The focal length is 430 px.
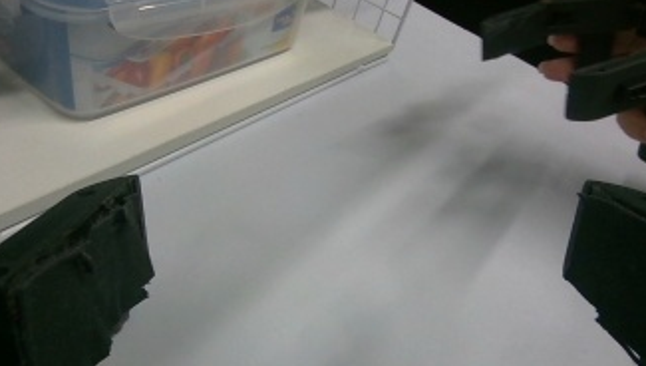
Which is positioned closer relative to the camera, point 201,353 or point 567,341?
point 201,353

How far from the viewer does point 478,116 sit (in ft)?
1.216

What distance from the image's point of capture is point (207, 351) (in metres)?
0.167

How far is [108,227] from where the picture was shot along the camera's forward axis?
7.4 centimetres

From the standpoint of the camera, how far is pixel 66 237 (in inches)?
2.58

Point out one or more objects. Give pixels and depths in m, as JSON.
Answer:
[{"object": "container", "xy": [122, 8], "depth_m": 0.188}]

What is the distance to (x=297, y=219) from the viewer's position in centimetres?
22.9

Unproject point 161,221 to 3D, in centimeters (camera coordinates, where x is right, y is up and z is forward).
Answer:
(-7.6, -1.8, 20.3)

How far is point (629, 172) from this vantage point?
37.4cm

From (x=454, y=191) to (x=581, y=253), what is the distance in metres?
0.204

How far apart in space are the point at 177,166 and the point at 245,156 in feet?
0.130

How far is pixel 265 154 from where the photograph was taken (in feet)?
0.849

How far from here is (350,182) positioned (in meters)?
0.263

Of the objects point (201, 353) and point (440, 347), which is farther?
point (440, 347)

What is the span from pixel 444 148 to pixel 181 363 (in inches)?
9.16

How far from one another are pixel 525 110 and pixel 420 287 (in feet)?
0.863

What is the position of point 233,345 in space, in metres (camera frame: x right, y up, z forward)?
(-0.036, -0.065, 0.172)
